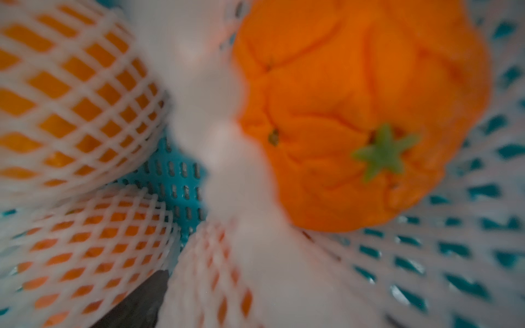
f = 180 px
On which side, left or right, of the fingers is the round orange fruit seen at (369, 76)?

Right

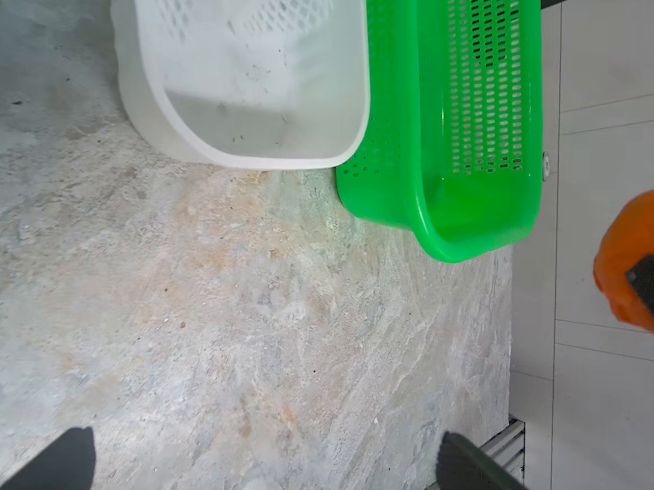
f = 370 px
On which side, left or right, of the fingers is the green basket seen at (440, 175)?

Right

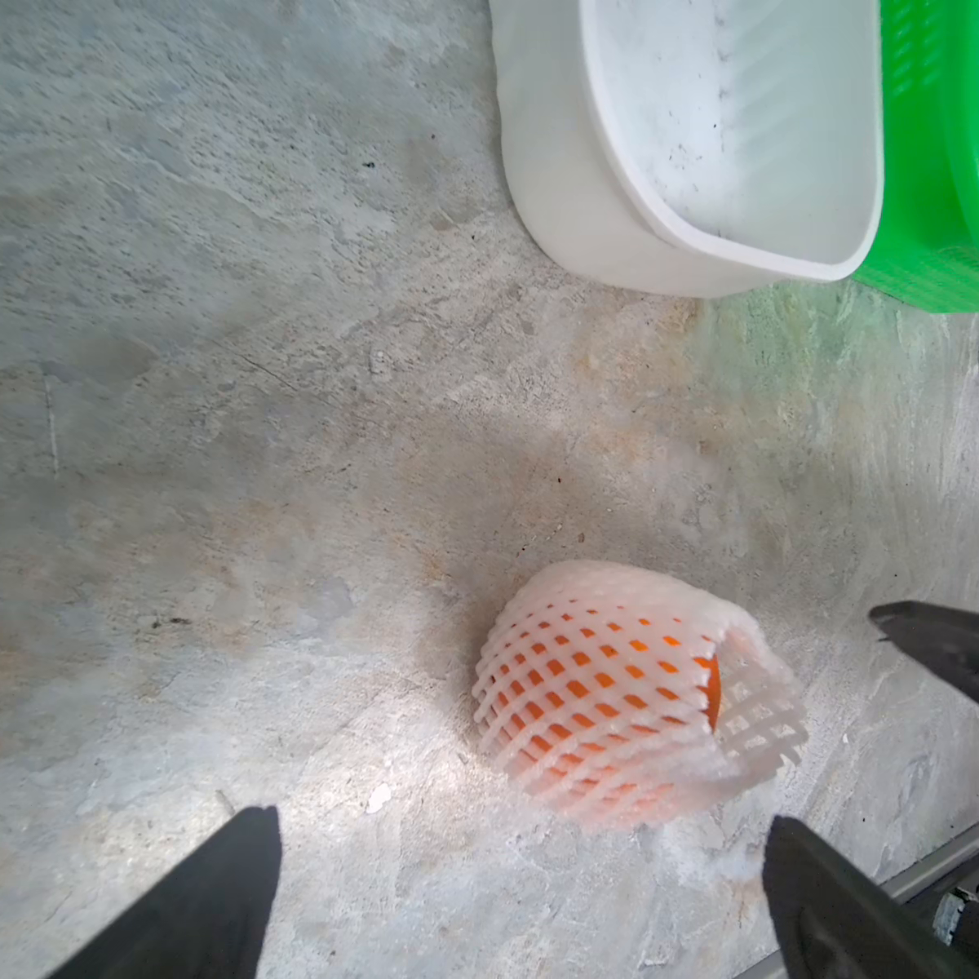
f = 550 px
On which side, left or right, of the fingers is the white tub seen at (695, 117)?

Right

